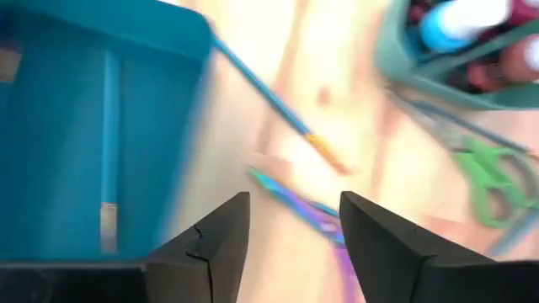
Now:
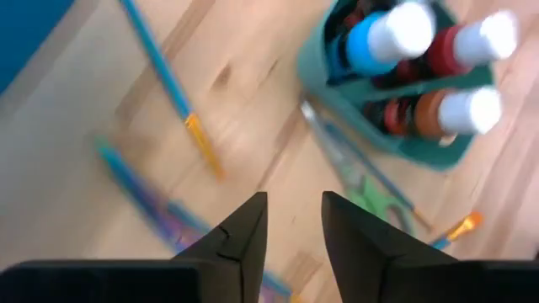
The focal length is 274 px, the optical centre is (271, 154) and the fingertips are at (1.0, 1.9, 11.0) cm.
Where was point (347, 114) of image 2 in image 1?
[436, 87]
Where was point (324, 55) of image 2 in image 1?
[403, 47]
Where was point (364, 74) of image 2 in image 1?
[445, 51]
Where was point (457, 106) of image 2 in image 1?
out of view
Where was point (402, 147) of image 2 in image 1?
[495, 99]
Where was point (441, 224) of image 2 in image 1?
out of view
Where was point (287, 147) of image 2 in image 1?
[388, 133]
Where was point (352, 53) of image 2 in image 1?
[430, 38]
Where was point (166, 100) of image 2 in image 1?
[287, 124]
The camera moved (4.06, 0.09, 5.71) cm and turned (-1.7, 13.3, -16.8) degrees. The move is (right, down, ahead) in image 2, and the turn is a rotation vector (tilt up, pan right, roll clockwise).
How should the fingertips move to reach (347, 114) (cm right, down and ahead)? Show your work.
In image 1: (436, 87)
Lens distortion: small
With the camera's turn undone = (436, 87) rotated by (1.7, -13.3, 16.8) degrees = (372, 123)
Parallax in x = 372 - 347 = 25 px
Pixels from centre = 372 - 271 = 101 px
Depth = (focal length * move right - pixels from centre * move ahead) / parallax = (274 * 4.06 - 101 * 5.71) / 25 = (1112.44 - 576.71) / 25 = 535.73 / 25 = 21.4 cm
Right of the camera = (x - centre x) * depth / focal length = (347 - 271) * 21.4 / 274 = 5.9 cm
Down from the camera = (y - centre y) * depth / focal length = (114 - 154) * 21.4 / 274 = -3.1 cm
From the fingertips = (right, down, depth) - fingertips = (5.9, -3.1, 21.4) - (1.0, 1.9, 11.0) = (4.9, -5.0, 10.4) cm
Between the fingers? no
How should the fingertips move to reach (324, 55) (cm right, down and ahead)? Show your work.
In image 1: (403, 47)
Lens distortion: small
With the camera's turn undone = (403, 47) rotated by (1.7, -13.3, 16.8) degrees = (357, 78)
Parallax in x = 357 - 324 = 33 px
Pixels from centre = 357 - 271 = 86 px
Depth = (focal length * move right - pixels from centre * move ahead) / parallax = (274 * 4.06 - 86 * 5.71) / 33 = (1112.44 - 491.06) / 33 = 621.38 / 33 = 18.8 cm
Right of the camera = (x - centre x) * depth / focal length = (324 - 271) * 18.8 / 274 = 3.6 cm
Down from the camera = (y - centre y) * depth / focal length = (55 - 154) * 18.8 / 274 = -6.8 cm
From the fingertips = (right, down, depth) - fingertips = (3.6, -6.8, 18.8) - (1.0, 1.9, 11.0) = (2.6, -8.7, 7.8) cm
Between the fingers? no
